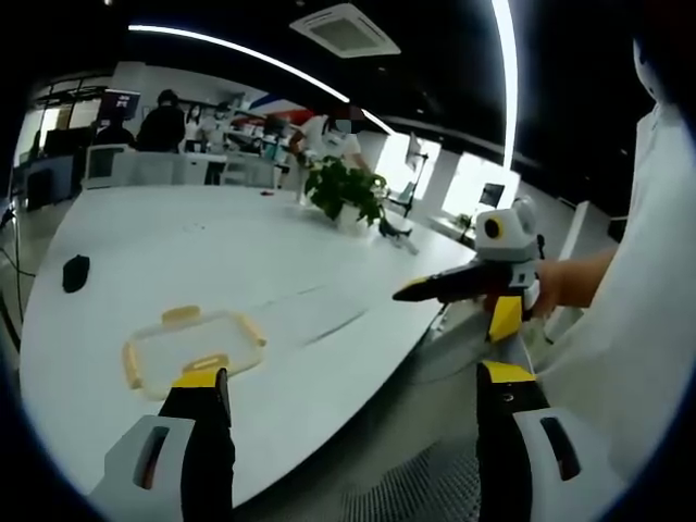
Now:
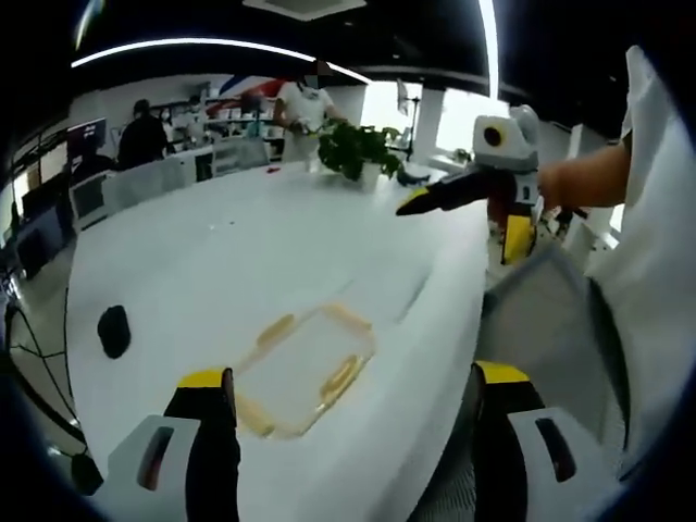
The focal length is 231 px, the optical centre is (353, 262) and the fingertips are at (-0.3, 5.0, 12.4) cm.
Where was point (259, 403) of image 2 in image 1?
[141, 362]
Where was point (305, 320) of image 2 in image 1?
[213, 318]
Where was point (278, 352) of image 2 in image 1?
[178, 335]
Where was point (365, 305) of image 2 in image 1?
[275, 324]
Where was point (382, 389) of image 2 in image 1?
[245, 396]
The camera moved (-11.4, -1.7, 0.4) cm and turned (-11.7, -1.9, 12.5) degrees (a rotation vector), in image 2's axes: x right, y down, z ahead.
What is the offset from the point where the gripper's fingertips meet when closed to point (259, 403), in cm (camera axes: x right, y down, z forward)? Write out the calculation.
Match in image 1: (141, 362)
Lens distortion: too large to triangulate
Depth by eye ≈ 19.9 cm
Right of the camera ≈ -10.2 cm
Down from the camera ≈ 15.1 cm
Offset = (right, down, depth) - fingertips = (-10.2, 15.1, 19.9) - (-0.3, 5.0, 12.4) = (-9.9, 10.1, 7.5) cm
Is that point where the fingertips would close? no
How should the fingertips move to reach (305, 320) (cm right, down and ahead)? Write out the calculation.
Match in image 1: (213, 318)
Lens distortion: too large to triangulate
Depth by eye ≈ 31.3 cm
Right of the camera ≈ -6.9 cm
Down from the camera ≈ 8.2 cm
Offset = (right, down, depth) - fingertips = (-6.9, 8.2, 31.3) - (-0.3, 5.0, 12.4) = (-6.6, 3.2, 18.9) cm
Is that point where the fingertips would close? no
